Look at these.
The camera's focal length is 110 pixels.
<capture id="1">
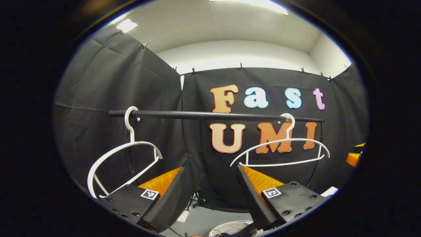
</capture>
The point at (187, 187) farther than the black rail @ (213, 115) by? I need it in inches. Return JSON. {"answer_in": 26.5}
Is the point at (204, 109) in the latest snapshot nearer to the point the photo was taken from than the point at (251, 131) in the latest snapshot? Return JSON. {"answer": false}
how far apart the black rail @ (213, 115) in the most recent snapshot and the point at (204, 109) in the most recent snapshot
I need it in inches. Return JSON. {"answer_in": 33.3}
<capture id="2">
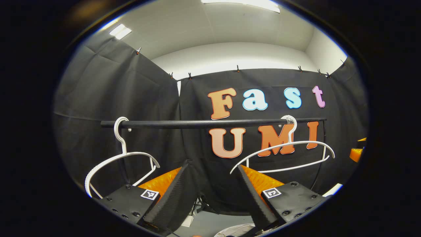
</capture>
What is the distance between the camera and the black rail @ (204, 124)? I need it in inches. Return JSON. {"answer_in": 8.7}
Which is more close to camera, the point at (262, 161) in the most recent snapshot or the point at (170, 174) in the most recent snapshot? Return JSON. {"answer": "point at (170, 174) in the most recent snapshot"}
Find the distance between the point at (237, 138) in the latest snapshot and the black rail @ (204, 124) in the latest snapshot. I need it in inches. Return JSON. {"answer_in": 27.6}
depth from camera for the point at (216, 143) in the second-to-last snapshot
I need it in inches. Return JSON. {"answer_in": 37.9}
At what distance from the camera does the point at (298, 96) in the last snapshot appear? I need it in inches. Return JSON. {"answer_in": 29.0}
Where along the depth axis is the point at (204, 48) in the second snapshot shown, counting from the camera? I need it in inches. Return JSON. {"answer_in": 68.2}
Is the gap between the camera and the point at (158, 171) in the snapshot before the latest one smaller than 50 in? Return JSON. {"answer": true}
